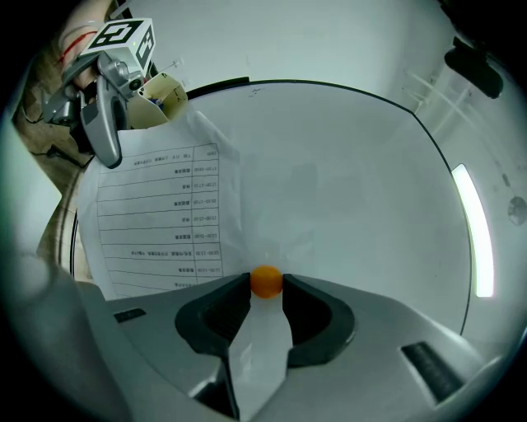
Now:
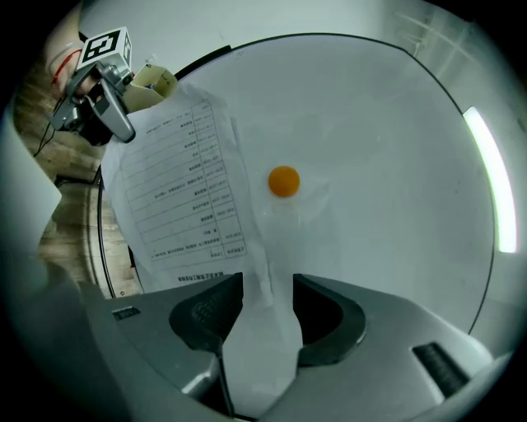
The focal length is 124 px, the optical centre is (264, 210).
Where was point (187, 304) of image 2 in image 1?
on the gripper
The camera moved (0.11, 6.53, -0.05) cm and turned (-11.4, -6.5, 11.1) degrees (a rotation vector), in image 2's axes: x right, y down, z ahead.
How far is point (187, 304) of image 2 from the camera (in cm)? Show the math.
Same point in image 1: it moves with the camera, so can't triangulate
Depth by eye: about 4.7 cm
